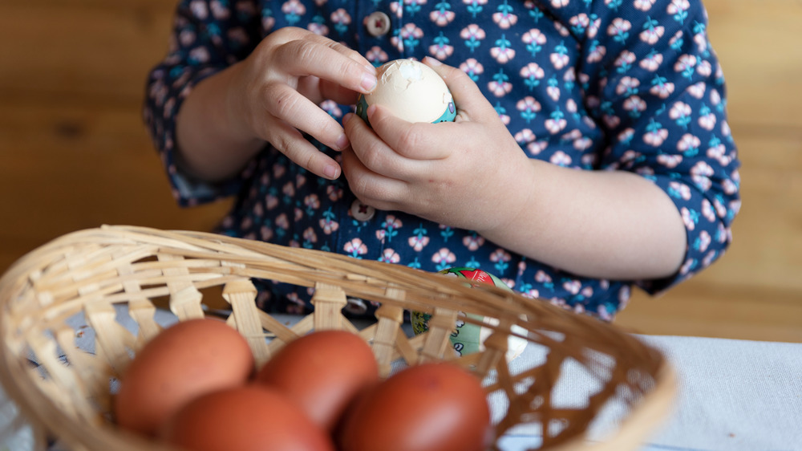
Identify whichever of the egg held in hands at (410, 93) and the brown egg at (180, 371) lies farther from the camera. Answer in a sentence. Comparing the egg held in hands at (410, 93) with the brown egg at (180, 371), the object at greater depth is the egg held in hands.
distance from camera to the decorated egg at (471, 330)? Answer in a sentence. The decorated egg at (471, 330) lies at roughly 42.1cm from the camera.
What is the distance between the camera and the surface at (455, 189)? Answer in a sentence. Along the camera's viewing axis, the surface at (455, 189) is 46.2cm out.
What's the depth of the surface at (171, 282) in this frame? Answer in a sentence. Measured from the camera, the surface at (171, 282) is 38.8cm away.
